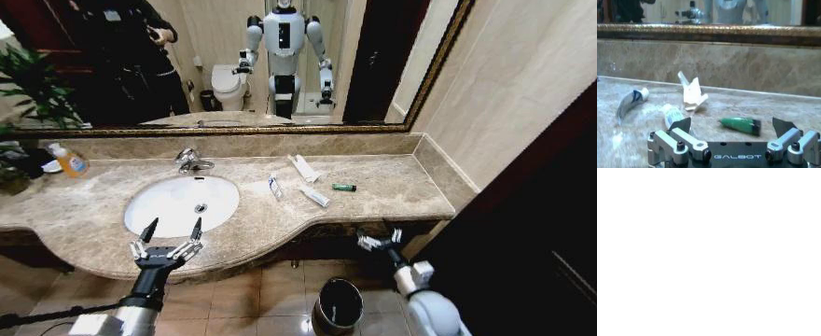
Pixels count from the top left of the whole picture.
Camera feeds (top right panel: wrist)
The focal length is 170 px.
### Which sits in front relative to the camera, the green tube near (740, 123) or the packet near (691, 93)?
the green tube

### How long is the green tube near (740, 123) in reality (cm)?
9.4 cm

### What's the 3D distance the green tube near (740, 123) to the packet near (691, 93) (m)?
0.204 m

